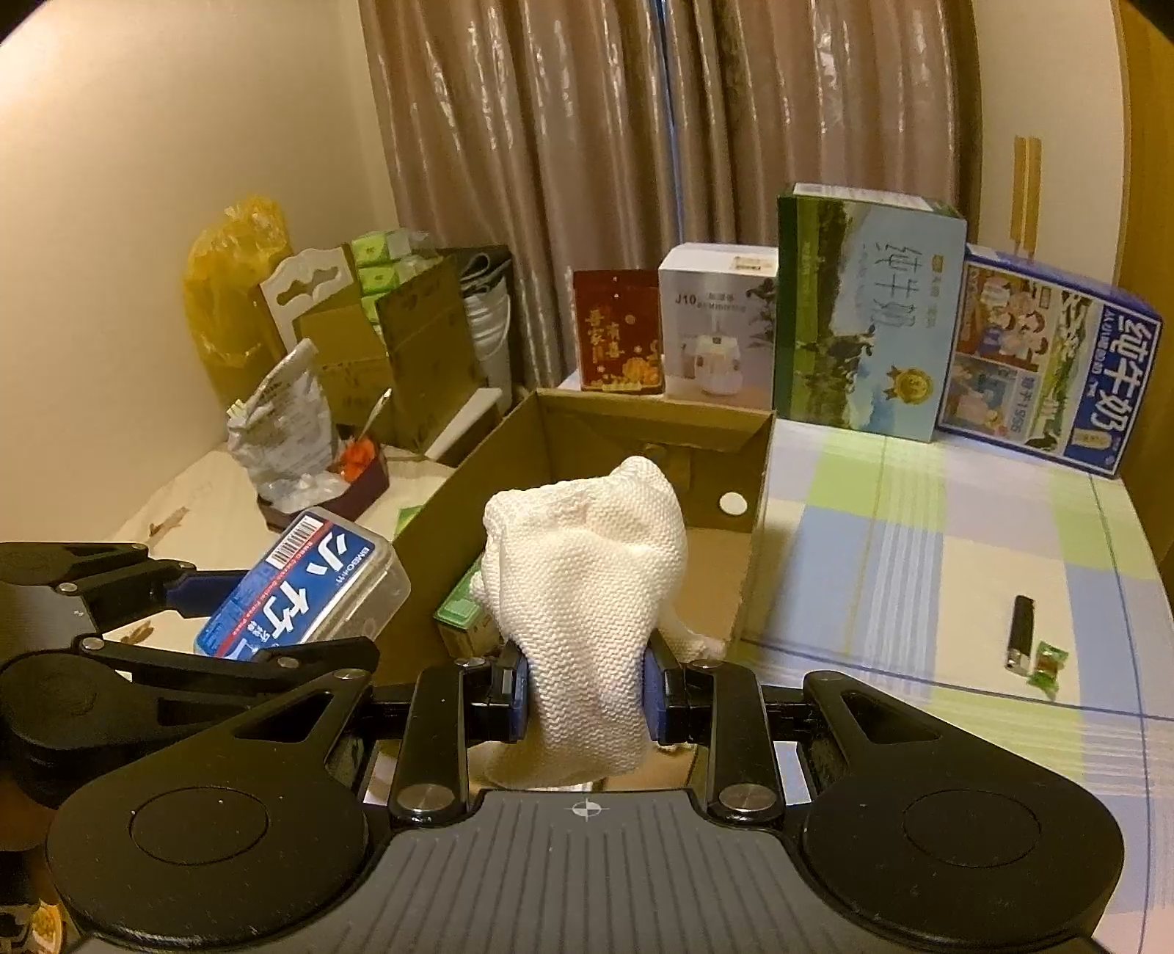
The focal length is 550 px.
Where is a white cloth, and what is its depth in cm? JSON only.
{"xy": [585, 561], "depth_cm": 13.2}
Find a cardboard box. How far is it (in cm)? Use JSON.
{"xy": [870, 266], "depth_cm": 47.1}
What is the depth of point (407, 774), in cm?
6.2
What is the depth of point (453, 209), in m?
1.674
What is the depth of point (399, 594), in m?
0.205
